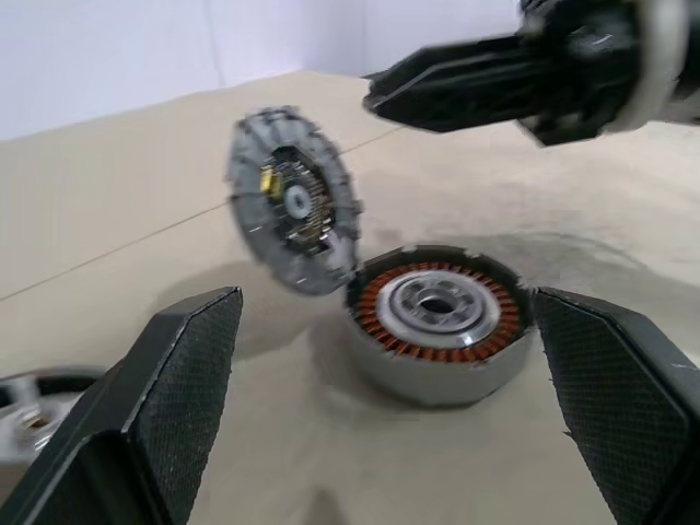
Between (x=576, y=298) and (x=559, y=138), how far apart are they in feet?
0.40

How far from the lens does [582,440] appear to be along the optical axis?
0.08 meters

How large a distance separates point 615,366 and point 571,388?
0.66 inches

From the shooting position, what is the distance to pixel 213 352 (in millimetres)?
84

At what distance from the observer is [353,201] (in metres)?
0.24

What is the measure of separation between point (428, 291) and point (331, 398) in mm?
71

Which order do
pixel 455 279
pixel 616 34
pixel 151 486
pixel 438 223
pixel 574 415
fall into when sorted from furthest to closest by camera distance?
1. pixel 438 223
2. pixel 455 279
3. pixel 616 34
4. pixel 574 415
5. pixel 151 486

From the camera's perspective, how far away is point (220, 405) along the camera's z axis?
0.287ft

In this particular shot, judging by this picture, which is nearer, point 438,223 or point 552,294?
point 552,294

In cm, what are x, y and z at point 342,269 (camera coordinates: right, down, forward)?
(-0.4, 0.3, 21.3)

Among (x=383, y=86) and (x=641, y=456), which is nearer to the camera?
(x=641, y=456)

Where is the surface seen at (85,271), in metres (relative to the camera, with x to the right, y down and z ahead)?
(-0.178, 0.006, 0.286)

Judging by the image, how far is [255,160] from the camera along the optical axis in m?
0.18

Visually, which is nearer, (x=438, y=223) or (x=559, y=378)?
(x=559, y=378)

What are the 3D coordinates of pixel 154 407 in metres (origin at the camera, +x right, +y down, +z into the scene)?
(-0.028, 0.021, 0.061)

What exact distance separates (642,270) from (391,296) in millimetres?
176

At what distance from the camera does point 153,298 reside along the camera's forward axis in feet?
0.86

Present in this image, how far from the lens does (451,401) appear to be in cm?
18.2

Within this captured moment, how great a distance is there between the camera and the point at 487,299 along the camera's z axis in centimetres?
21.1

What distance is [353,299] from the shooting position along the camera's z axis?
21.3 centimetres

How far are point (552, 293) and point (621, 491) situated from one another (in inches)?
1.56

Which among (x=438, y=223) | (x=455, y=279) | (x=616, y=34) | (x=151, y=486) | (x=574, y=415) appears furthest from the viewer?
(x=438, y=223)
